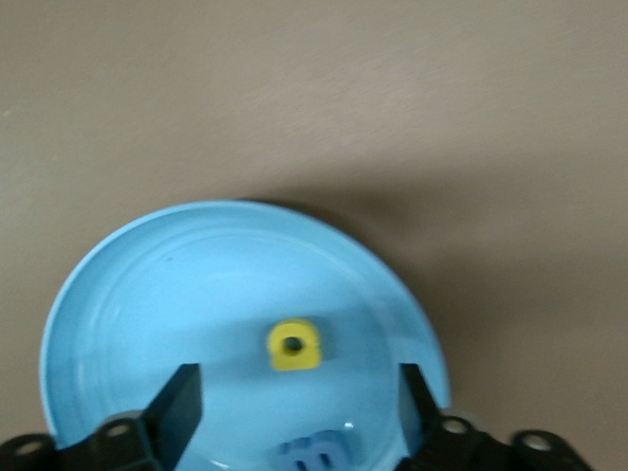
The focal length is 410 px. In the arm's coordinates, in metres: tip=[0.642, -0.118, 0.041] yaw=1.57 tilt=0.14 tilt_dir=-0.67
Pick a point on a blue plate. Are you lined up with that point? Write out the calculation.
Blue plate: at (90, 314)
Going straight down, the gripper lands at: (312, 333)
Gap right in the picture ≈ -0.112 m
Gap up in the picture ≈ 0.010 m
Picture right, in the arm's axes = (cos(yaw), sin(yaw)) = (cos(1.57), sin(1.57)) = (0.001, 1.000)
Picture up, in the arm's axes = (-sin(yaw), cos(yaw)) = (-1.000, 0.001)
Move = gap right × picture right + gap up × picture up = -0.112 × (0.001, 1.000) + 0.010 × (-1.000, 0.001) = (-0.010, -0.112) m
Goal = tip + move = (0.642, -0.118) + (-0.010, -0.112) = (0.632, -0.230) m
Length of the move = √((-0.010)² + (-0.112)²) = 0.112 m
Lined up (within 0.02 m)? 0.112 ≥ 0.02, so no
